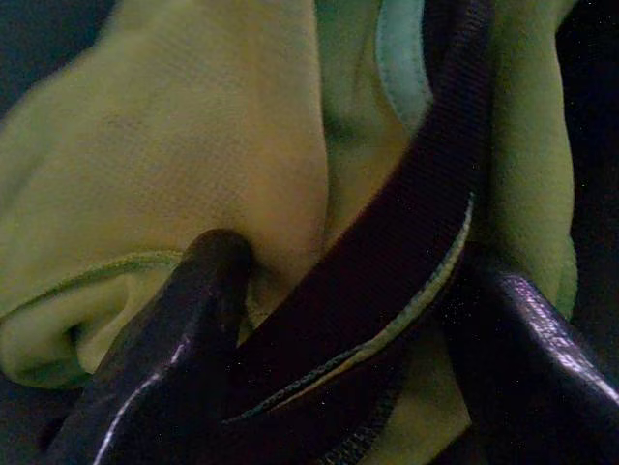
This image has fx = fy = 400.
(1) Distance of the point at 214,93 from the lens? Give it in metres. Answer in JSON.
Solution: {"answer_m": 0.087}
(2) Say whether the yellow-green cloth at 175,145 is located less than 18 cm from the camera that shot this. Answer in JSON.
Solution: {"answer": true}
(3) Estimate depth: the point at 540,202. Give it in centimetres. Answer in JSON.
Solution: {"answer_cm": 7.5}
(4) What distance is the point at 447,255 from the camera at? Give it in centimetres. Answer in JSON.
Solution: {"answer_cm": 7.2}
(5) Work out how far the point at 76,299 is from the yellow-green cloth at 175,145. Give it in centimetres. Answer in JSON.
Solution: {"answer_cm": 4.8}
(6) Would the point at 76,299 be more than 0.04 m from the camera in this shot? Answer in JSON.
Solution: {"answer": true}
